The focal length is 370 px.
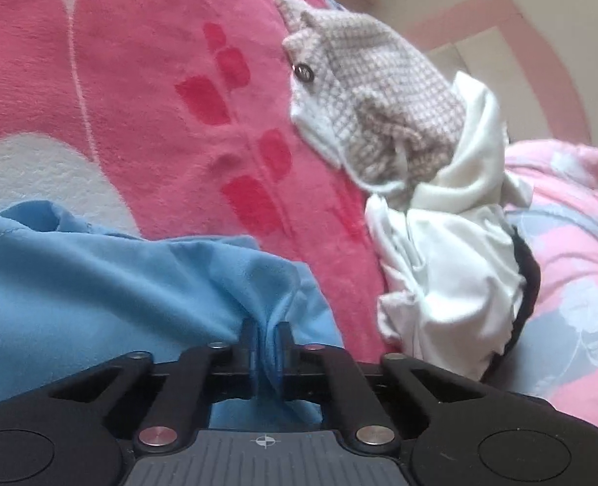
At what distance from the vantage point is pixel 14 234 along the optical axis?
0.281 ft

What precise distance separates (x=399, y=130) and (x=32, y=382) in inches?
16.84

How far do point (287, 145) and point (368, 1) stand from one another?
3.667 feet

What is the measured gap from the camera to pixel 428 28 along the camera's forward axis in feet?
3.510

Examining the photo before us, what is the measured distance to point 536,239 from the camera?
0.590 metres

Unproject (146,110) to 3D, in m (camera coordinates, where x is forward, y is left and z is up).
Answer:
(0.188, 0.086, 0.077)

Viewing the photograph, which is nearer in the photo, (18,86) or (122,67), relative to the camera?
(18,86)

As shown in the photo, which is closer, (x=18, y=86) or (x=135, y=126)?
(x=18, y=86)

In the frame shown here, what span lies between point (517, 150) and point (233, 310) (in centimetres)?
84.3

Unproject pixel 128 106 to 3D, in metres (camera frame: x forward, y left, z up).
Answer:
(0.177, 0.092, 0.075)

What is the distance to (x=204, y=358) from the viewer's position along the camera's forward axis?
93 millimetres

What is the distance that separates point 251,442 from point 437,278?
34.0 cm

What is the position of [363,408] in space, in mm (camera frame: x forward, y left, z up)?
(72, -14, -35)

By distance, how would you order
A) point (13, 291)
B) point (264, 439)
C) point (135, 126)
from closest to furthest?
point (264, 439), point (13, 291), point (135, 126)

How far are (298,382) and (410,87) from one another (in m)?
0.427

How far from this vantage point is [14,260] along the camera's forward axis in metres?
0.086

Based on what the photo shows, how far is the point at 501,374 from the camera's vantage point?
1.592 ft

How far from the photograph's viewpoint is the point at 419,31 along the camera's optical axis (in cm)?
109.0

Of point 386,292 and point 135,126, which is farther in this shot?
point 386,292

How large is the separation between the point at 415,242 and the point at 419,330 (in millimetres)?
97

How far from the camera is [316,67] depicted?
382 mm

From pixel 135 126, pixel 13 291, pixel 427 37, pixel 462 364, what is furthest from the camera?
pixel 427 37

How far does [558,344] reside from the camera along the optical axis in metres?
0.445
